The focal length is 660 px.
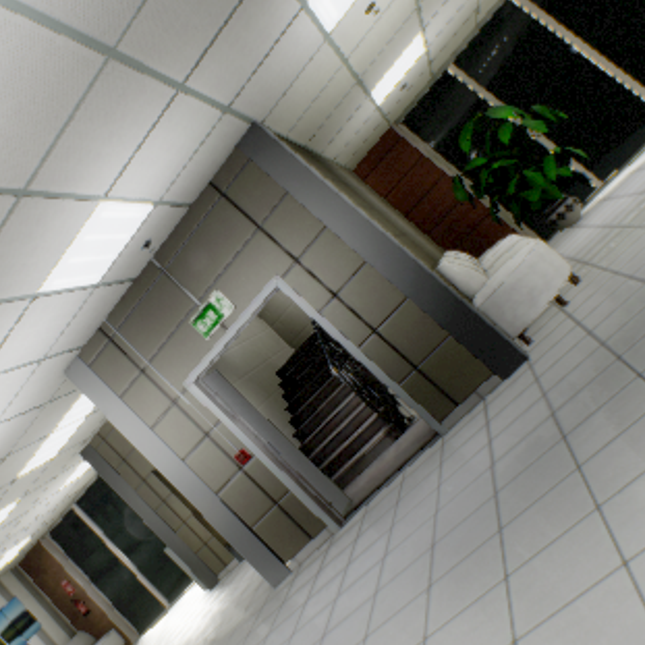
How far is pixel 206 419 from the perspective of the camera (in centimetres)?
686

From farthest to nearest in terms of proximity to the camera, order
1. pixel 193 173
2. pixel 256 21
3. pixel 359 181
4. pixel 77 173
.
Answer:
1. pixel 359 181
2. pixel 193 173
3. pixel 256 21
4. pixel 77 173

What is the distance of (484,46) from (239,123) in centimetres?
732

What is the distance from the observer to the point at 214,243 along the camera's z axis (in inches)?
260

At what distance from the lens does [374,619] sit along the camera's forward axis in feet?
13.0

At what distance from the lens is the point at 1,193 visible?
3698 millimetres

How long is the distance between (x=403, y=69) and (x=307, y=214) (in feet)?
14.5

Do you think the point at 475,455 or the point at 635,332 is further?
the point at 475,455

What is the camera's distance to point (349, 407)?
928cm

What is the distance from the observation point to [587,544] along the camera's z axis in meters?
2.83

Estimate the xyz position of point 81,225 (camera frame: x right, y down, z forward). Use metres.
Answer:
(-1.87, -0.75, 4.86)

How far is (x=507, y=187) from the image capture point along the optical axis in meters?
11.8

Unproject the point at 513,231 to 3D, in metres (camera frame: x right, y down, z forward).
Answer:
(3.07, -1.53, 12.10)

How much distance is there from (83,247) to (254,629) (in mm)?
3878

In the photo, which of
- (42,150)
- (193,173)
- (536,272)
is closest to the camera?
(42,150)

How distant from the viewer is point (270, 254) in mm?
6521

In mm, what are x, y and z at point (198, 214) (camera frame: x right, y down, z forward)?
(-1295, -1084, 6597)

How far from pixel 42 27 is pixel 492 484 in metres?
3.58

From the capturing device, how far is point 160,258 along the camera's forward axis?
673cm

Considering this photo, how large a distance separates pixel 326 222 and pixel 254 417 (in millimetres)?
2294

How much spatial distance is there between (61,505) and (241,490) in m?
8.69

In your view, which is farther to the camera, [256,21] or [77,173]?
[256,21]
